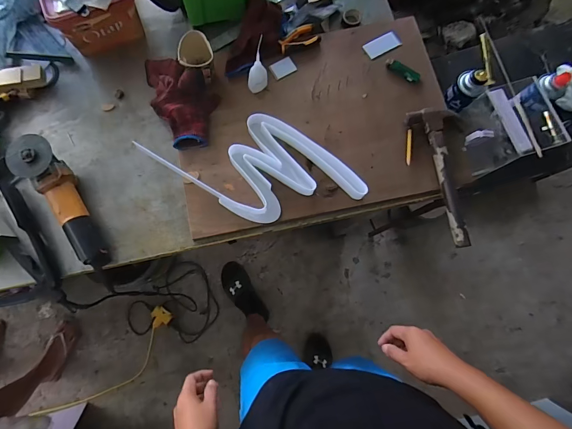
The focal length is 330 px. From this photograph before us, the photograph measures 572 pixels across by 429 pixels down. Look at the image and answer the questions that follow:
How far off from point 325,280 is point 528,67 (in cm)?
95.4

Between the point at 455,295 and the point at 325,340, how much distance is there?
1.900ft

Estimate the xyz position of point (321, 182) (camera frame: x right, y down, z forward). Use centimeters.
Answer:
(7.1, -6.6, 70.3)

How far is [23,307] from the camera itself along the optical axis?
1.25 meters

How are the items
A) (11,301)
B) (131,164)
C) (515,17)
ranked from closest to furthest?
(131,164) → (11,301) → (515,17)

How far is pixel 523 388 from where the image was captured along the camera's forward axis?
139.7cm

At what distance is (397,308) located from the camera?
4.598 ft

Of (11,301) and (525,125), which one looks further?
(11,301)

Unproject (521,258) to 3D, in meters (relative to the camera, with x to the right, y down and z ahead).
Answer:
(0.983, 0.187, 1.509)

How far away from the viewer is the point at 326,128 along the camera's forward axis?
737 millimetres

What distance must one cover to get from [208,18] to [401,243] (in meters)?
1.12

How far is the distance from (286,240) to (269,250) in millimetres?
84

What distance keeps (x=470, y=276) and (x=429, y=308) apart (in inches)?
8.63

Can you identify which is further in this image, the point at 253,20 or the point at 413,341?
the point at 253,20

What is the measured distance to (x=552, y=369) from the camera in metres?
1.41

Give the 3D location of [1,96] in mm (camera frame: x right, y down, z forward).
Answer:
(-634, -263, 679)

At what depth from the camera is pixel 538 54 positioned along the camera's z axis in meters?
1.03

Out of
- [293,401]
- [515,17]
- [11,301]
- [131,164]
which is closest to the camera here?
[293,401]

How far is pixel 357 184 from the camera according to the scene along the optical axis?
0.67 meters

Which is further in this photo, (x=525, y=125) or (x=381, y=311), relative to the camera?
(x=381, y=311)

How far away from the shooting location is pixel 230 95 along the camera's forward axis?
0.73 meters

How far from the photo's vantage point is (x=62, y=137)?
0.71 m

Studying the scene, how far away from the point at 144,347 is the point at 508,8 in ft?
7.04
